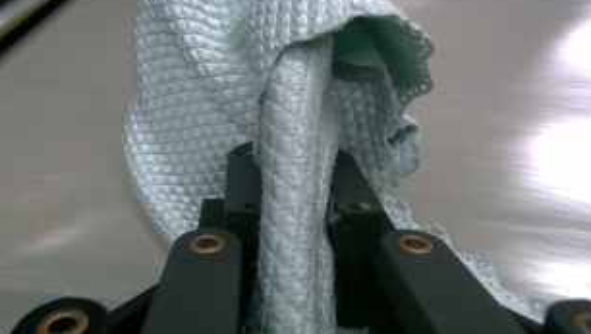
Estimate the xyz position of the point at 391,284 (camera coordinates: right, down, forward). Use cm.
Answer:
(1.4, 1.8, 6.7)

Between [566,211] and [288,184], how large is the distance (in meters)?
0.274

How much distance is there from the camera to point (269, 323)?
0.073m

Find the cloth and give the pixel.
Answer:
(250, 41)

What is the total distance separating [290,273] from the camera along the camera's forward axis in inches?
2.92

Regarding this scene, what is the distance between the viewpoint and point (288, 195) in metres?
0.078

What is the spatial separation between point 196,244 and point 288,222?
0.017 metres

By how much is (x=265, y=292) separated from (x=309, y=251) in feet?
0.035

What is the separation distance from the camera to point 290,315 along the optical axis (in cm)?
7.3

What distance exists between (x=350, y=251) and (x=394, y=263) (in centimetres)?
1.1

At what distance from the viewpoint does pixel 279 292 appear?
73 millimetres

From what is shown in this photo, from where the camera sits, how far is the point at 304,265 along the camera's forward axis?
2.95 inches

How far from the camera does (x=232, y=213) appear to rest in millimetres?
76

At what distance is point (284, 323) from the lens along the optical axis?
72 mm

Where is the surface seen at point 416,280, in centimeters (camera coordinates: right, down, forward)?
(1.7, 1.7, 6.3)
